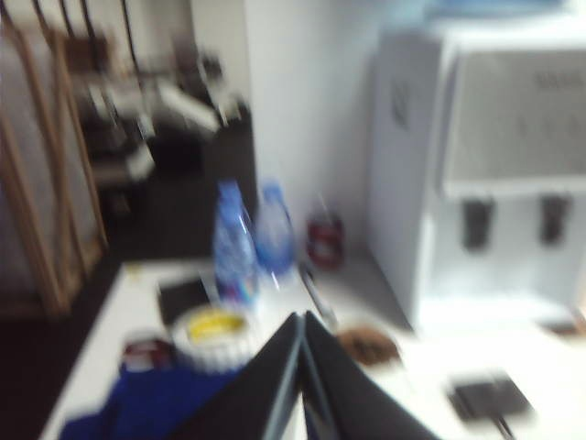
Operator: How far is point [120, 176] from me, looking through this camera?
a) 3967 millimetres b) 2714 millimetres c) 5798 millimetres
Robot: b
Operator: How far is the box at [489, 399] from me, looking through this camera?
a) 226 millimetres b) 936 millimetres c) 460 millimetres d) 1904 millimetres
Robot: c
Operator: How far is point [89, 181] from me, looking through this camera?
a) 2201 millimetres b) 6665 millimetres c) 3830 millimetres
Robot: a
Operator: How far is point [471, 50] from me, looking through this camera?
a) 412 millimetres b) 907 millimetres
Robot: a
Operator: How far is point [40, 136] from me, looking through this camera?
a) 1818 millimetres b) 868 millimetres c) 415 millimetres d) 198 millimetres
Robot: a
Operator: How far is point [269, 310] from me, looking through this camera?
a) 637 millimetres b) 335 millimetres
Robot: a
